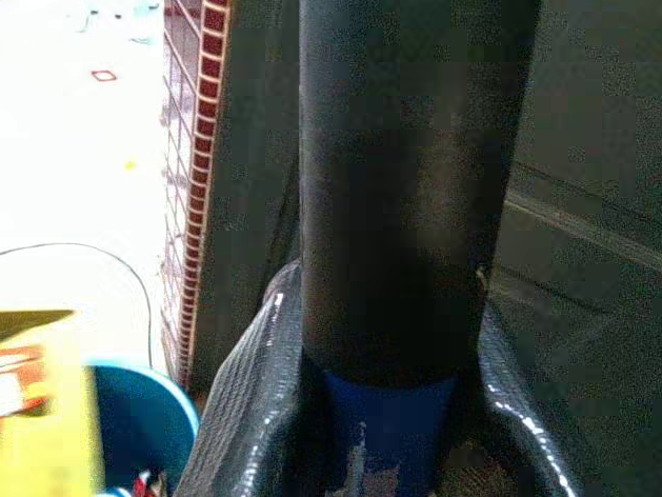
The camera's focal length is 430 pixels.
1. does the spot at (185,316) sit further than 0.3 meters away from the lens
yes
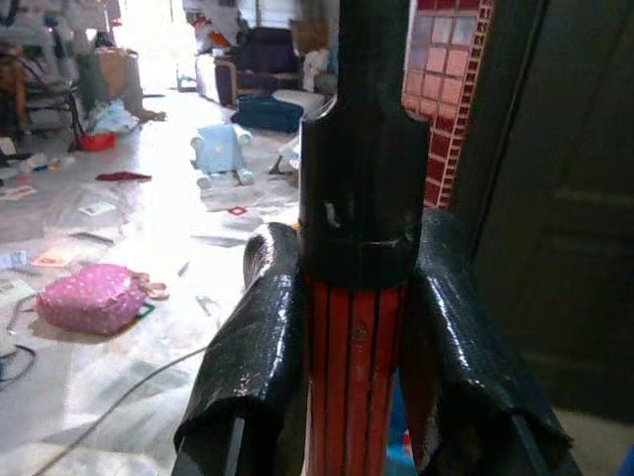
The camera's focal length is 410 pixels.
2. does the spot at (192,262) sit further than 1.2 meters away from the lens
yes
